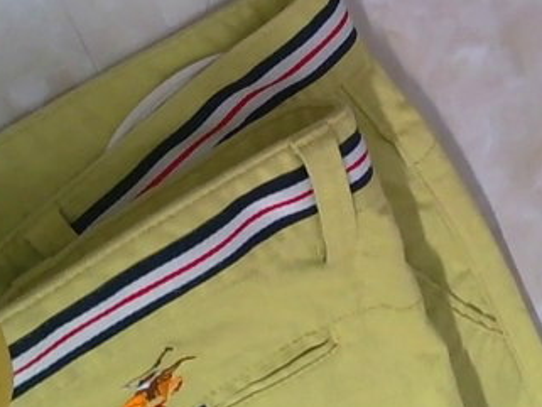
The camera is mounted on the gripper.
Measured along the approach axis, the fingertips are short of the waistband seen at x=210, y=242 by 87 mm.
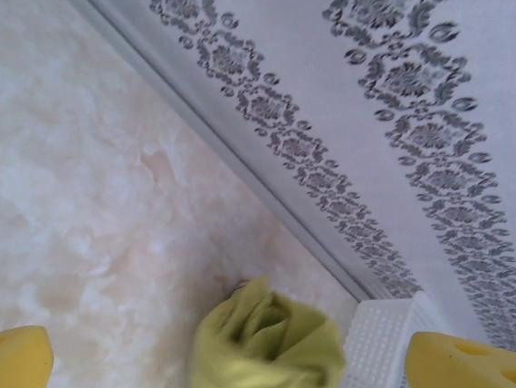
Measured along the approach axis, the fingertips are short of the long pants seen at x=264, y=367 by 144 mm.
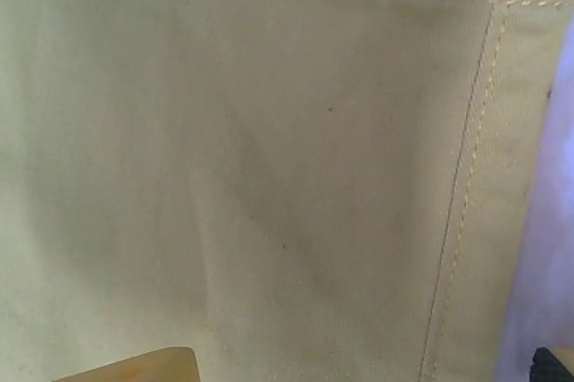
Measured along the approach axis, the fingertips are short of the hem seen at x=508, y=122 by 21 mm.
